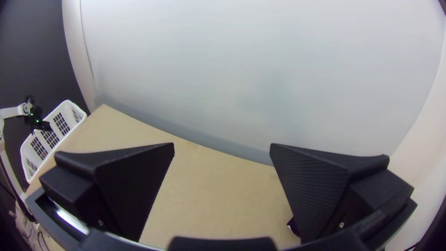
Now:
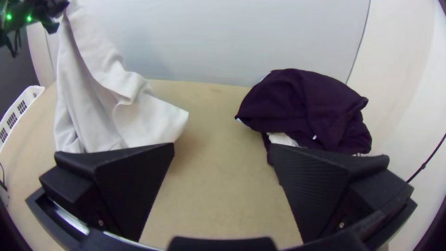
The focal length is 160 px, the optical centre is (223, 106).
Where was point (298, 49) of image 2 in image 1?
[357, 135]
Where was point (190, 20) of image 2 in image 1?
[261, 94]
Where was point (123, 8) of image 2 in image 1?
[180, 56]
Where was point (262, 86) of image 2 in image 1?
hidden
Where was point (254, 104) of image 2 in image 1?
hidden
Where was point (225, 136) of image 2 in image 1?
[275, 231]
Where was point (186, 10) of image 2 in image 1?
[258, 82]
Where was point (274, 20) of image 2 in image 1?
[346, 108]
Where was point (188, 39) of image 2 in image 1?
[254, 111]
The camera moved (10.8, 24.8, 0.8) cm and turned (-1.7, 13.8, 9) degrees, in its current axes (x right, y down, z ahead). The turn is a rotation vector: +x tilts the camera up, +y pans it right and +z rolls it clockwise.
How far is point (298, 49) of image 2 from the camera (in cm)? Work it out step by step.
In image 1: (357, 135)
Lens distortion: too large to triangulate
Depth ≈ 55.2 cm
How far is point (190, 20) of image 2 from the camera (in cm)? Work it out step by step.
In image 1: (261, 94)
Lens distortion: too large to triangulate
Depth ≈ 51.2 cm
